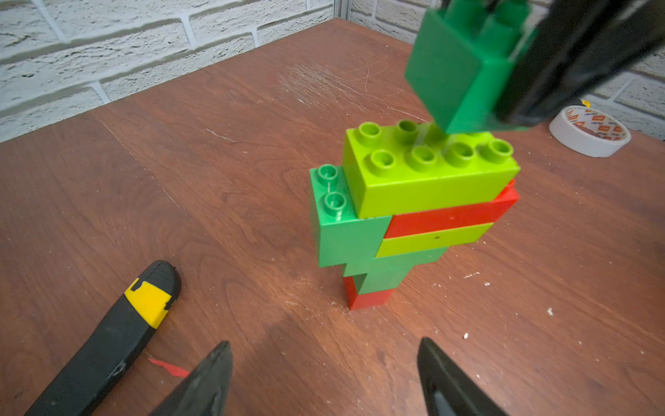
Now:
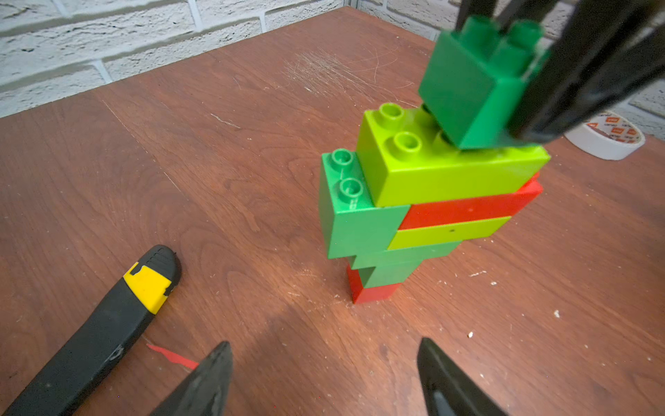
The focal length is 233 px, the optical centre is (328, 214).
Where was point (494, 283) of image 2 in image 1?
[487, 284]
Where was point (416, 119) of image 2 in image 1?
[393, 136]
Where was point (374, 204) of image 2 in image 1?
[357, 216]
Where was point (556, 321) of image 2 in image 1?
[549, 319]
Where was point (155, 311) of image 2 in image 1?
[156, 325]
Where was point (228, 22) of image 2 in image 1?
[221, 38]
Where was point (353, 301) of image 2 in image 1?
[350, 307]
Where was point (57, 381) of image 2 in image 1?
[61, 399]
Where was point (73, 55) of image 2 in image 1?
[72, 78]
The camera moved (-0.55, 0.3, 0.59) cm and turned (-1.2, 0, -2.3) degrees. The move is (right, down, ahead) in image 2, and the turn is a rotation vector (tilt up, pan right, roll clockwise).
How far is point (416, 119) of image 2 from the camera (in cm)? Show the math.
Match in image 1: (393, 136)
Lens distortion: small
Corrected for the turn = (393, 136) rotated by (1.2, 0, 2.3) degrees = (397, 133)
Shift in x = 397 - 416 = -19 px
Pixels from centre = 397 - 328 = 69 px
Depth = (focal length * move right - pixels from centre * move ahead) / shift = (233 * (-0.55) - 69 * 0.59) / (-19) = (-128.15 - 40.71) / (-19) = -168.86 / (-19) = 8.9 cm
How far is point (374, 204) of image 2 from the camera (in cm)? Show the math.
Match in image 1: (357, 216)
Lens distortion: small
Corrected for the turn = (357, 216) rotated by (1.2, 0, 2.3) degrees = (357, 212)
Shift in x = 357 - 374 = -17 px
Pixels from centre = 357 - 328 = 29 px
Depth = (focal length * move right - pixels from centre * move ahead) / shift = (233 * (-0.55) - 29 * 0.59) / (-17) = (-128.15 - 17.11) / (-17) = -145.26 / (-17) = 8.5 cm
